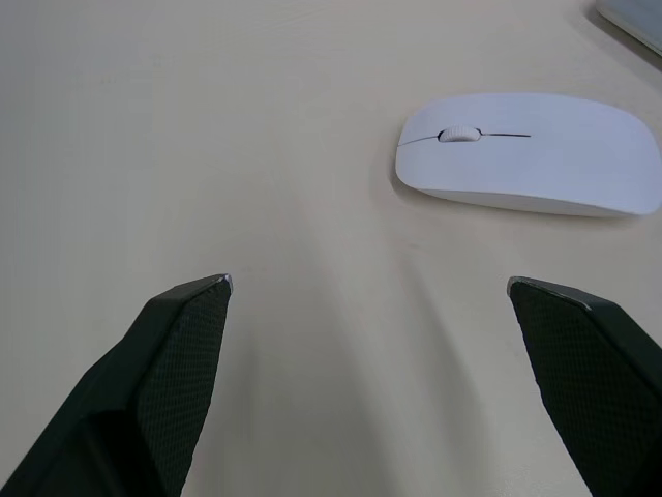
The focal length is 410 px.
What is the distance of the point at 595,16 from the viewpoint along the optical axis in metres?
0.237

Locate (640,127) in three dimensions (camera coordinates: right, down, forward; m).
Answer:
(0.133, -0.051, 0.173)

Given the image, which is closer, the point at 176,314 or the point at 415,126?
the point at 176,314

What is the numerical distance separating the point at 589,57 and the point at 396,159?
0.443 feet

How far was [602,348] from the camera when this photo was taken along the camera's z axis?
0.067 m

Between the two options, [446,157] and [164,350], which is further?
[446,157]

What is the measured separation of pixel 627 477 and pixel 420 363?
9.2cm

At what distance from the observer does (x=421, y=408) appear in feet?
0.473

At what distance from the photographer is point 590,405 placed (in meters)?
0.070

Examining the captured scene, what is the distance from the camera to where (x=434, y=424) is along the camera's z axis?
141 mm

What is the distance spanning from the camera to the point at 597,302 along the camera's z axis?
0.243 ft

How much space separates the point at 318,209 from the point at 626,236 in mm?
133

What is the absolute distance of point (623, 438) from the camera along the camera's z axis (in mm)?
62

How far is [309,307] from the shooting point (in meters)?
0.172

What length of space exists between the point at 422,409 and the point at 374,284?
0.053 meters

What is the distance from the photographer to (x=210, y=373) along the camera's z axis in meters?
0.085

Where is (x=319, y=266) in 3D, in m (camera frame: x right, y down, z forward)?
(-0.006, 0.009, 0.181)

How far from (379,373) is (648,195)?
0.129m

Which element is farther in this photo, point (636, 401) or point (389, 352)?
point (389, 352)

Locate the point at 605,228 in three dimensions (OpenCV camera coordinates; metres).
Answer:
(0.115, -0.008, 0.169)

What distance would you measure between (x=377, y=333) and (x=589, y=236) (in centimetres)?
9.7
